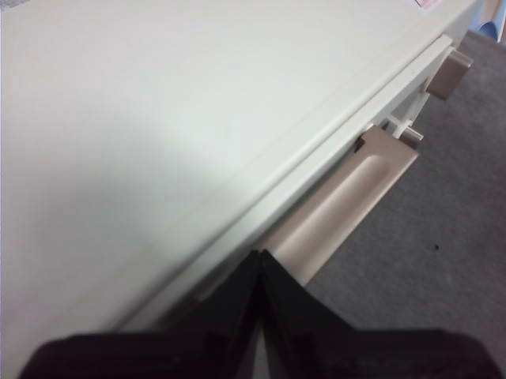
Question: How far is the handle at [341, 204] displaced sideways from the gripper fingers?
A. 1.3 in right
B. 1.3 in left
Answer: A

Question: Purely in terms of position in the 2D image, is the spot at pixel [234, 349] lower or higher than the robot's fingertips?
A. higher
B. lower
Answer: B

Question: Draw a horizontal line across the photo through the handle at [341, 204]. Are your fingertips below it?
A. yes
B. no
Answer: A

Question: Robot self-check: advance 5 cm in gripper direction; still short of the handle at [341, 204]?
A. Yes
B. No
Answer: B

